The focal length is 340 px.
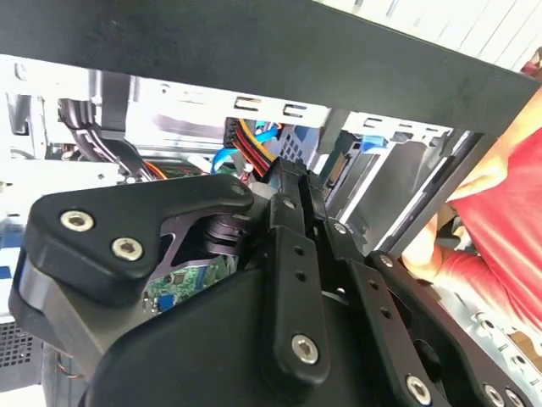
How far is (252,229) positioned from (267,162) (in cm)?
5.6

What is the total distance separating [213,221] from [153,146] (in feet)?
0.790

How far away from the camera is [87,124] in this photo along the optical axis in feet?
0.478

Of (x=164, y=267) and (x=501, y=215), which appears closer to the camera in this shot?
(x=164, y=267)

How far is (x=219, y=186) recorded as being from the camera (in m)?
0.107

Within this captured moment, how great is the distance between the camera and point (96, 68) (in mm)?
101

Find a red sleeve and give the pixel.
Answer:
[499, 220]

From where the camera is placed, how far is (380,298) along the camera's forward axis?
0.089 metres

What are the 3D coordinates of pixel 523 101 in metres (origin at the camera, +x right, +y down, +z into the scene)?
(0.149, -0.059, 0.195)

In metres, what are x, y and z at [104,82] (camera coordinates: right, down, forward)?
(-0.054, -0.039, 0.109)

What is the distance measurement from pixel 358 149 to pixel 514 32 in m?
0.357

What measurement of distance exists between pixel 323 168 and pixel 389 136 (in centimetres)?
4.3

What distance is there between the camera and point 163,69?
0.109 m

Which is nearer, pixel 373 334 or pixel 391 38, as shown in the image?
pixel 373 334

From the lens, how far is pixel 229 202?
104mm

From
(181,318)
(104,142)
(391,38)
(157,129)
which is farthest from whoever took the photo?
(157,129)

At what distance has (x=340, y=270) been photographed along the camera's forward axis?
0.338ft

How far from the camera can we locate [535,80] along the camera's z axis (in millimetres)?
188
